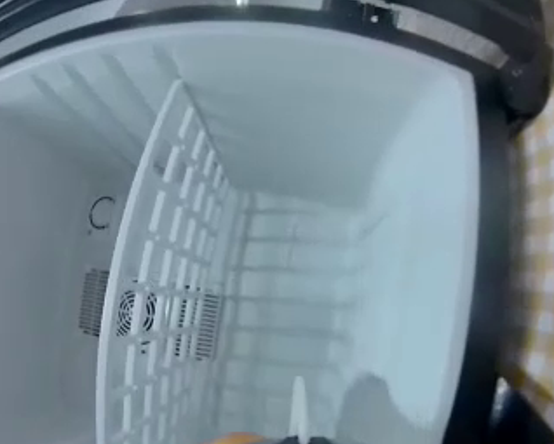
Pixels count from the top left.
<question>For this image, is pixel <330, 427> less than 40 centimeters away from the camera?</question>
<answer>yes</answer>
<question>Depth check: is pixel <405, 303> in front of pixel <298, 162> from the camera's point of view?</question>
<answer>yes</answer>
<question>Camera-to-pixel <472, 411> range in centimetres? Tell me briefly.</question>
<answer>Looks like 7.5 centimeters.</answer>
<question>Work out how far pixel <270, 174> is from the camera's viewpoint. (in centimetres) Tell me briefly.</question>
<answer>Somewhere near 29.1 centimeters.</answer>
